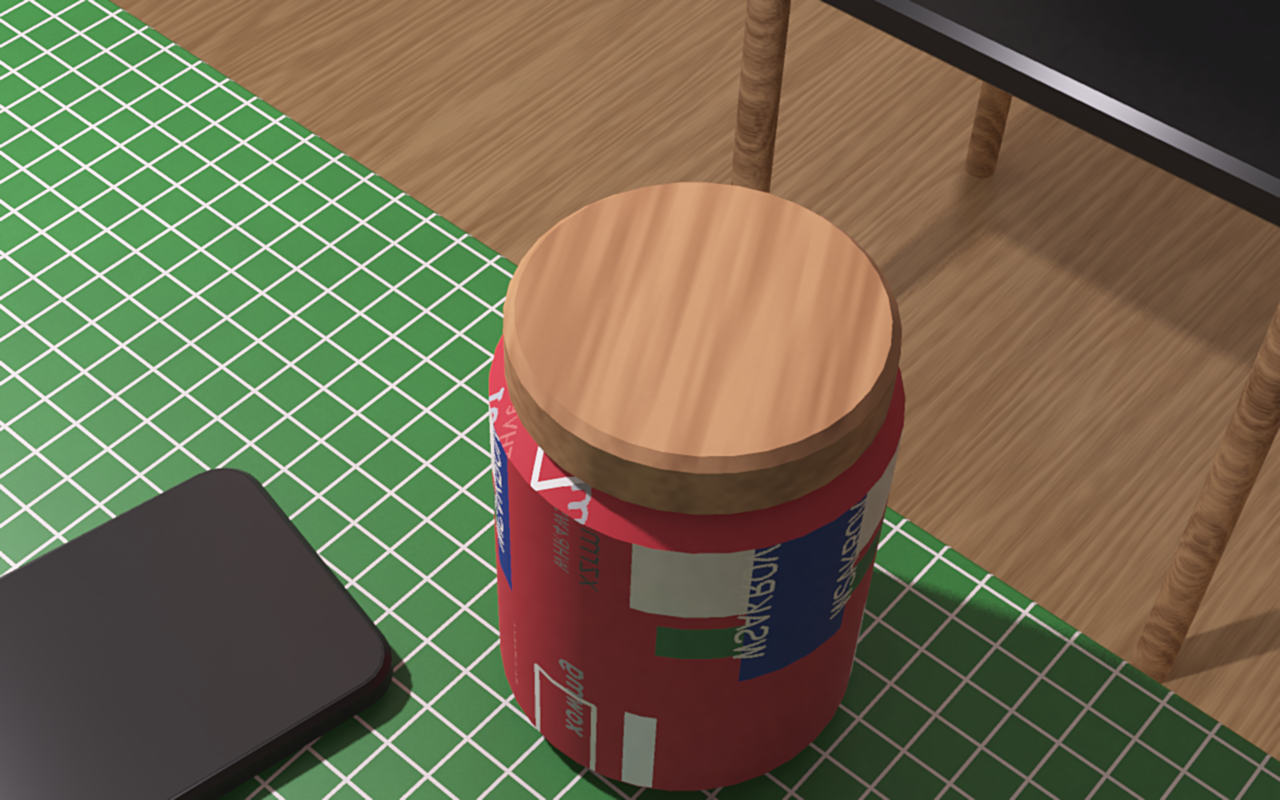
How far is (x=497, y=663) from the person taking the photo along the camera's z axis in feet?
1.324

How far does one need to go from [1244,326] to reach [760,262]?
132.5 cm

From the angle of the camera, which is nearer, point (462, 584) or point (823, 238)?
point (823, 238)

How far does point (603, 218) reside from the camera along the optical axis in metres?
0.342

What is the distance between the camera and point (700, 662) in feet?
1.123

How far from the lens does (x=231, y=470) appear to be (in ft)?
1.397

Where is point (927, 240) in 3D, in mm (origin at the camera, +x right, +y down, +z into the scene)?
(251, -139, 1624)

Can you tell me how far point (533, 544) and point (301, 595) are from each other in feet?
0.285

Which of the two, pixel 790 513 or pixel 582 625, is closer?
pixel 790 513

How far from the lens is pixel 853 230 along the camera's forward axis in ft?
5.346

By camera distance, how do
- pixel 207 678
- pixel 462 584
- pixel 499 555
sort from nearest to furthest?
pixel 499 555
pixel 207 678
pixel 462 584

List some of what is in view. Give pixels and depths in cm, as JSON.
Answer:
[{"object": "jar", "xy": [690, 478], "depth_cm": 30.6}]

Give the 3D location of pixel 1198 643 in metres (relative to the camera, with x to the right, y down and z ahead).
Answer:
(0.406, 0.177, 1.355)

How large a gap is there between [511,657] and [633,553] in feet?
0.236

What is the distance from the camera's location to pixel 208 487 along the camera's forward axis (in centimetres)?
42.2

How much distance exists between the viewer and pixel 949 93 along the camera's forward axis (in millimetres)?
1756

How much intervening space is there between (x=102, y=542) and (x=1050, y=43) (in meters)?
0.785

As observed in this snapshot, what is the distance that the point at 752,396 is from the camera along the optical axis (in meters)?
0.314
